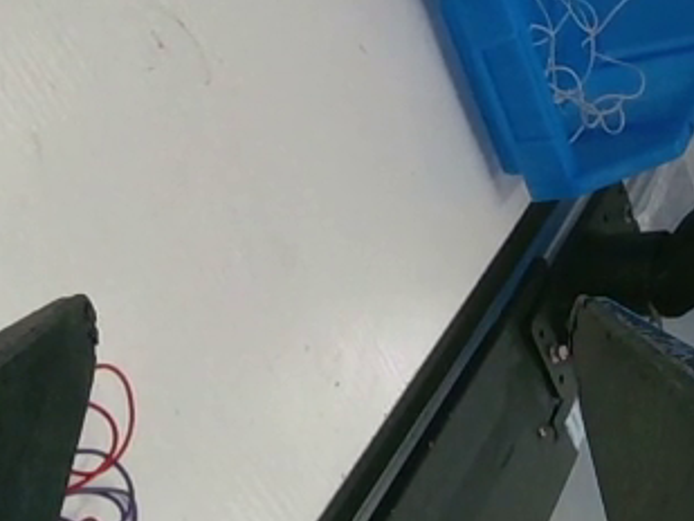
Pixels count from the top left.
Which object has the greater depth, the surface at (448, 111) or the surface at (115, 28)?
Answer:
the surface at (448, 111)
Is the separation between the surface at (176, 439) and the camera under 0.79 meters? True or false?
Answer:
true
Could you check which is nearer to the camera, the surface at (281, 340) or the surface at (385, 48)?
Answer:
the surface at (281, 340)
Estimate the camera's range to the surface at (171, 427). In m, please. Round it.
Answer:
0.37 meters
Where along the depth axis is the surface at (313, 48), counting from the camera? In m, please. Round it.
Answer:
0.45 meters
